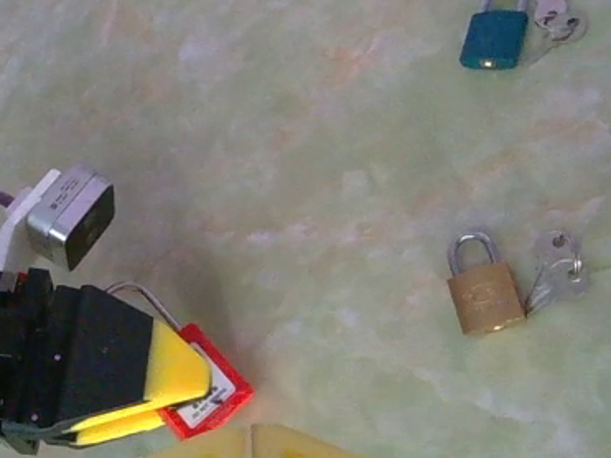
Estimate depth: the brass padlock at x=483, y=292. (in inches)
10.0 in
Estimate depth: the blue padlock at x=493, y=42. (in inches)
11.3 in
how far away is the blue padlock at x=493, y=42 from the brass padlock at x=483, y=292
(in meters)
0.114 m
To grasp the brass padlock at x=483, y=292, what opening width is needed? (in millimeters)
25 mm
